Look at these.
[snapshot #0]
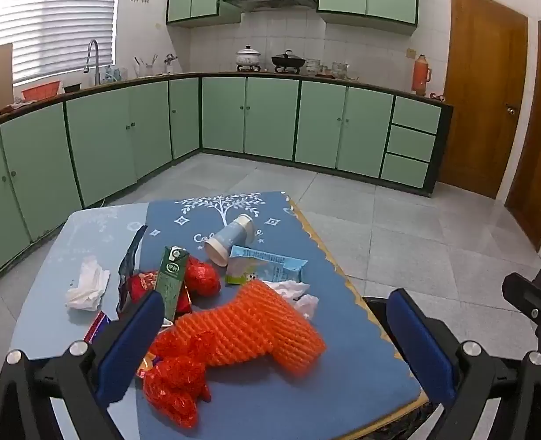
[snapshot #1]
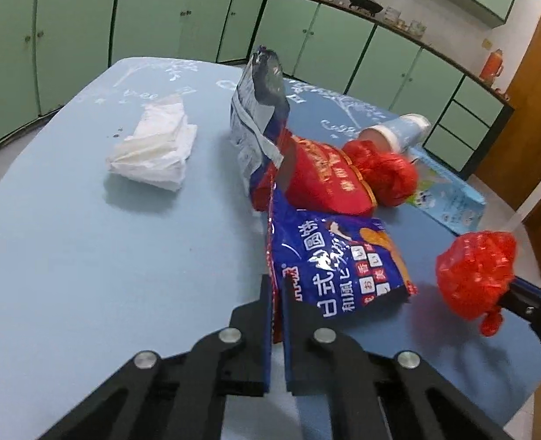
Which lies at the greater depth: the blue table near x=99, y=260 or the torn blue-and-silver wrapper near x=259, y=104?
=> torn blue-and-silver wrapper
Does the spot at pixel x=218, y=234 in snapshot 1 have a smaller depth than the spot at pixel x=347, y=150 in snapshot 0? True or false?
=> true
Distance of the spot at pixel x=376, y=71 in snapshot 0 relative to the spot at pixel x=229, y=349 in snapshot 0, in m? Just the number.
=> 2.55
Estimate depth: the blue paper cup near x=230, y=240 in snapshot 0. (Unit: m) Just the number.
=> 0.41
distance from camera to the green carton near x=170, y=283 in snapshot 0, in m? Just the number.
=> 0.32
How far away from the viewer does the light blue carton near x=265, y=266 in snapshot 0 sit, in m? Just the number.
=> 0.39
